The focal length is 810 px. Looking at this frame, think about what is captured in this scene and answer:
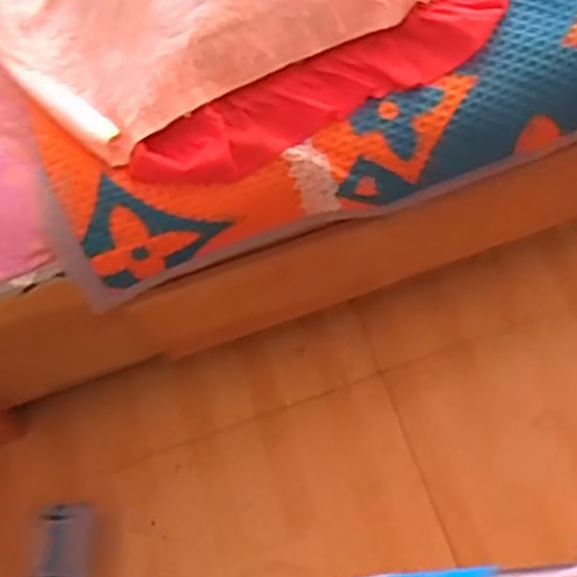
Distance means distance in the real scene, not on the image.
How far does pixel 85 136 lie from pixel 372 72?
0.289m

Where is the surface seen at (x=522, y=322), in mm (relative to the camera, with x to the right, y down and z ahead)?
(346, 50, 1181)

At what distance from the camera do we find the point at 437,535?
1091mm

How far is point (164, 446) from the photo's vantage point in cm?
118.1

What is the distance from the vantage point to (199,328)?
109.7 centimetres

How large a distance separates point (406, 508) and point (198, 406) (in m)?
0.329

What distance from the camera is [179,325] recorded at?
42.34 inches

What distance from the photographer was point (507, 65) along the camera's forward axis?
32.07 inches

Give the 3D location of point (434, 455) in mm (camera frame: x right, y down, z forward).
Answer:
(206, 233, 1131)

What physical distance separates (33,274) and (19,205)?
0.068m

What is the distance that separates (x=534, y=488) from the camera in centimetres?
107.9

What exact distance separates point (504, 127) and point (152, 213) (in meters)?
0.373

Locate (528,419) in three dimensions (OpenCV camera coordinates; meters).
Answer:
(0.334, 0.182, 1.118)

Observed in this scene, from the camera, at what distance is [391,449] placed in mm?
1148

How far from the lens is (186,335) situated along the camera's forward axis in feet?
3.644

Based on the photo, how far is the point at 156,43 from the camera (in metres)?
0.769
